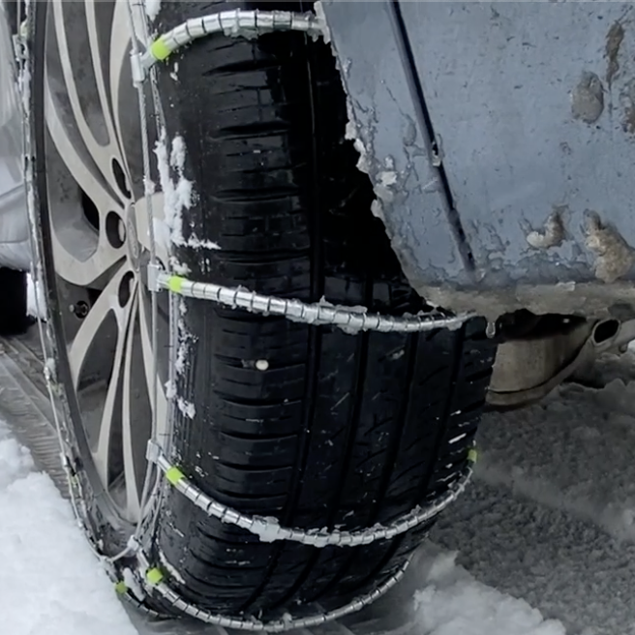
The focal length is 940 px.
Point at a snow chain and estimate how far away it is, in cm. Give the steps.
Pixel: (314, 534)
Edges: (166, 480), (440, 511)
Apparent span = √((440 − 166)² + (511 − 480)²) = 276 px
Actual span ≈ 21.2 cm
Depth = focal length × actual span / apparent span = 940 × 21.2 / 276 = 72.2 cm
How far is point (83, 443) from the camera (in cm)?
99.9
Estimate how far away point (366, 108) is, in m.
0.551
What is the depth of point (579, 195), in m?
0.511
